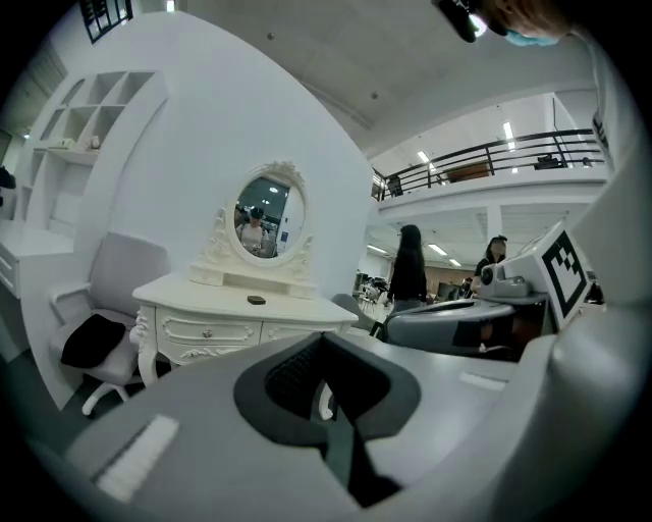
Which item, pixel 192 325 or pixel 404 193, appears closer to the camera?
pixel 192 325

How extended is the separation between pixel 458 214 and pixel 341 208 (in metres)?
2.701

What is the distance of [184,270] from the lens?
711 millimetres

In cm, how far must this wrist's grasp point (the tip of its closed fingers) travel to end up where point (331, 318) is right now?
65.4

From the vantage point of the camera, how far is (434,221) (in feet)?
9.946

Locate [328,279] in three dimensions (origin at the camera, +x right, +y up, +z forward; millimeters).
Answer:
(33, -160, 1191)

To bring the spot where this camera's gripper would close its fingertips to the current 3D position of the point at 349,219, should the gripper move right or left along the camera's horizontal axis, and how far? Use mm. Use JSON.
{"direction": "right", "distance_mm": 212}

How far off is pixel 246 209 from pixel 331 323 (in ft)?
2.707

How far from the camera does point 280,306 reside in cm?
69.7

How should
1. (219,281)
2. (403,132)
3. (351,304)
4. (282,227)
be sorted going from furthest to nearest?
(403,132), (351,304), (282,227), (219,281)

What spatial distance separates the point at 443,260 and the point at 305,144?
596.4 centimetres

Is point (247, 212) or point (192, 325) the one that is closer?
point (192, 325)

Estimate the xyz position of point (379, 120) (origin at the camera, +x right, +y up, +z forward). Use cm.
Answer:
(117.2, 294.9, 249.7)

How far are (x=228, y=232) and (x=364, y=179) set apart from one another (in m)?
1.260

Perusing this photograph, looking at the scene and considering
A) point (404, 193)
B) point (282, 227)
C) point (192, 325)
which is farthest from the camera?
point (404, 193)

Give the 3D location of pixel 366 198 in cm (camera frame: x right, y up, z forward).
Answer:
(40.5, 59.2, 139.7)

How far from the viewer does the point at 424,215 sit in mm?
2876

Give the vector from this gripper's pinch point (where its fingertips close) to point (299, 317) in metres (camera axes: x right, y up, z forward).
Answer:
(-0.118, -0.199, 0.527)

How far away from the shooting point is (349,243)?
1.298 metres

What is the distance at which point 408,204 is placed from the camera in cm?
313.5

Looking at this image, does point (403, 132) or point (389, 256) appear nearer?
point (403, 132)

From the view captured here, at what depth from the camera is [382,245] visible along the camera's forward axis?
4795mm

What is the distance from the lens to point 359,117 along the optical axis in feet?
8.529

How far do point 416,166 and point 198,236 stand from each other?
403.9 centimetres

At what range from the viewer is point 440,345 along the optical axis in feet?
0.255

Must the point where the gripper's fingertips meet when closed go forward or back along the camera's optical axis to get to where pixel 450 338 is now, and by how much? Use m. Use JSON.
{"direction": "back", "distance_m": 0.035}

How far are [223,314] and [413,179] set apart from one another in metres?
4.184
